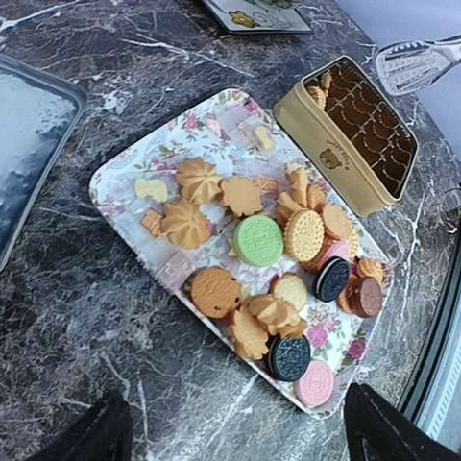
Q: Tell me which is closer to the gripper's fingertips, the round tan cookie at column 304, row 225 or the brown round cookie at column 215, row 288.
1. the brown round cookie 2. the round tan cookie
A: 1
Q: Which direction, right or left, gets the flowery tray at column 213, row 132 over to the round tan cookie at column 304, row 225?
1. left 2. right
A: 2
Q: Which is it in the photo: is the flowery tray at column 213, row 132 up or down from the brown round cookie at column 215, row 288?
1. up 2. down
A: 1
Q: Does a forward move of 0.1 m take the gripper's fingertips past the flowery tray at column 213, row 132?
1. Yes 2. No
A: 2
